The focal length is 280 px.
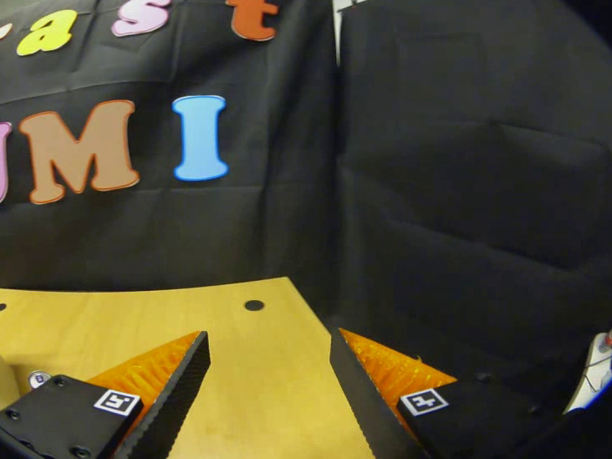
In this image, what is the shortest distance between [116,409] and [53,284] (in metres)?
0.899

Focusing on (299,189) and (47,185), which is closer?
(47,185)

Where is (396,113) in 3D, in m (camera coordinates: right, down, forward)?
(0.281, -0.388, 0.724)

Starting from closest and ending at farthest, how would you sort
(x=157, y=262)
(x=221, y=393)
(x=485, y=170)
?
(x=221, y=393)
(x=485, y=170)
(x=157, y=262)

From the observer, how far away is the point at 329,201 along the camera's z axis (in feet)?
3.132

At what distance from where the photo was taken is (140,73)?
529mm

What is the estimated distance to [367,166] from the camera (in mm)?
858

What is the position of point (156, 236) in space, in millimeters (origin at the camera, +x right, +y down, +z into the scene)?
(-419, 18, 697)

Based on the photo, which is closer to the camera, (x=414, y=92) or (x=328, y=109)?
(x=414, y=92)

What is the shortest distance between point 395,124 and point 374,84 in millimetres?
172

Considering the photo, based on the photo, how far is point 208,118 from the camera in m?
0.670

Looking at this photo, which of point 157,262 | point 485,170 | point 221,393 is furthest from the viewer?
point 157,262

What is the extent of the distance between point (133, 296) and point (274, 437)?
0.595 m

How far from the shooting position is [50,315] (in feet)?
1.526

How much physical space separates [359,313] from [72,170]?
3.601 ft

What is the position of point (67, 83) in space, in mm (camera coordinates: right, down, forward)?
(-620, -477, 424)

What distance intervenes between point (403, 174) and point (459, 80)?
36.3 centimetres

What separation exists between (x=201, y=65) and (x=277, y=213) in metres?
0.565

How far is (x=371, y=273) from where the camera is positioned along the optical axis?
3.040 feet

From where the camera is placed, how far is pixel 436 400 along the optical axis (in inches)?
2.58

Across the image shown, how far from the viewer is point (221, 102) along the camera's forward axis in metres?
0.671

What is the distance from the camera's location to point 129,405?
2.14 inches

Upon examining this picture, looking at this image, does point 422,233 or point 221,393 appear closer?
point 221,393
